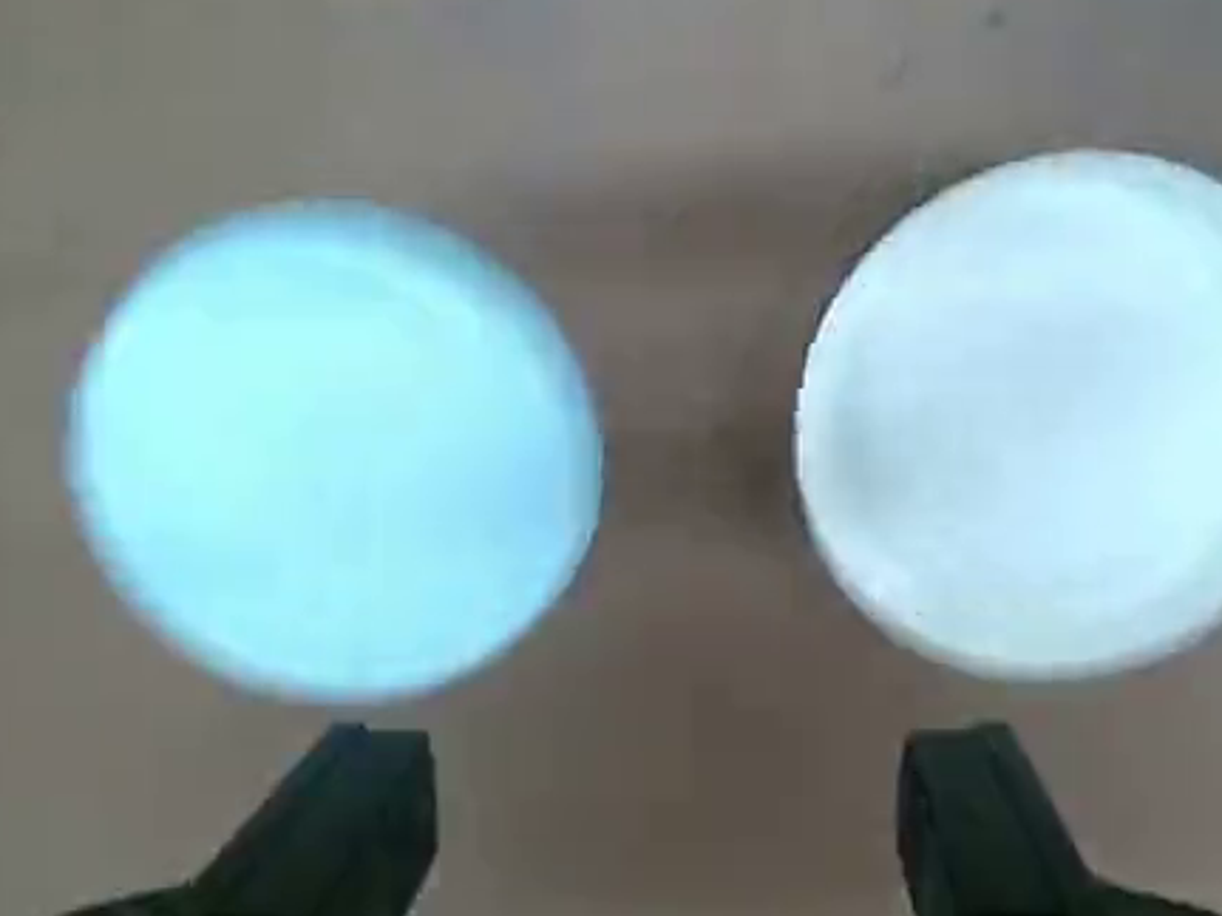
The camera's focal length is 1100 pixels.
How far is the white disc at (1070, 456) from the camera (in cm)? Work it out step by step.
True size ≈ 18.6 cm
Opposite edges: (1070, 154), (1070, 676)
Size in the image = 676 - 154 = 522 px
Depth = focal length · true size / size in the image = 1100 · 18.6 / 522 = 39.2 cm
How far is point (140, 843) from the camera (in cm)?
44.3
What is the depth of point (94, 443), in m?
0.36
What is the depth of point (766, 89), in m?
0.36
